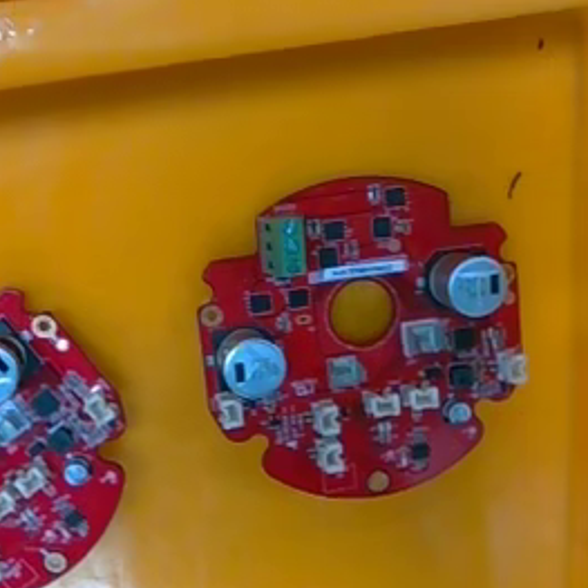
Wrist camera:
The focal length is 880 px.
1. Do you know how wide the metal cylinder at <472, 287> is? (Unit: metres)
0.019 metres.
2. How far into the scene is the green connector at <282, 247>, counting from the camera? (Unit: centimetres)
22.6 centimetres.
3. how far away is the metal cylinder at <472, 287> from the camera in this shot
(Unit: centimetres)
22.9 centimetres.
